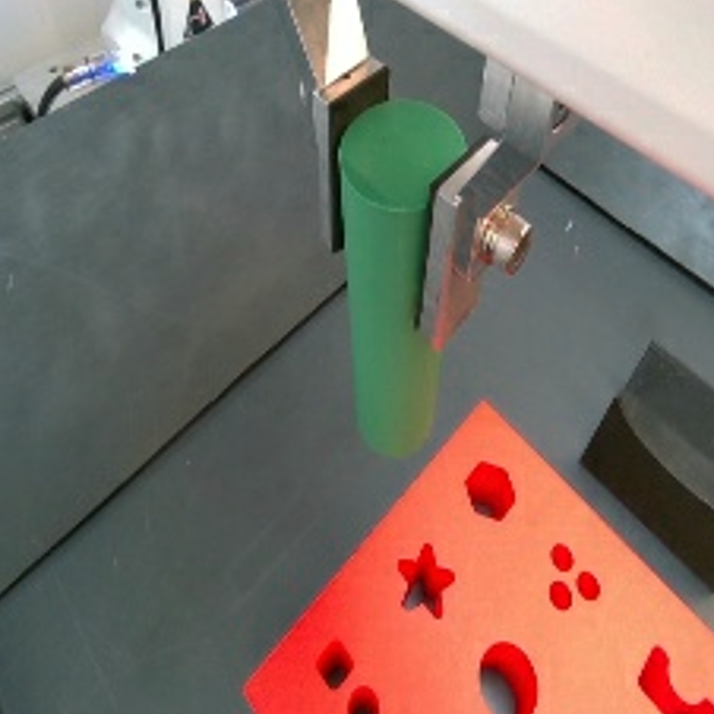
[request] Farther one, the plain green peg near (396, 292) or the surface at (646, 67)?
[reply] plain green peg near (396, 292)
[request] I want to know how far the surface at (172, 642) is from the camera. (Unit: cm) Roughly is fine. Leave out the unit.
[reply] 35
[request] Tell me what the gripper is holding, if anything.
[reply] The gripper is holding a green cylinder between its two metal jaws.
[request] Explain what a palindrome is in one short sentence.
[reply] A palindrome is a word or phrase that reads the same forwards and backwards, such as "level".
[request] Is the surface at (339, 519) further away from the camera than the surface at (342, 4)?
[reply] yes
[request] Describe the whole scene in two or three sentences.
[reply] A gripper with metal jaws holds a green cylinder upright above a dark grey surface. Below it lies a red board with holes of different shapes, including a star and a hexagon. A dark block sits to the right, and some equipment with a blue light is visible at the top left.
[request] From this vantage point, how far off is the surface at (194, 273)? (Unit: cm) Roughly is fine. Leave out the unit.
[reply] 42
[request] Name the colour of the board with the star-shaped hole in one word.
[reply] Red
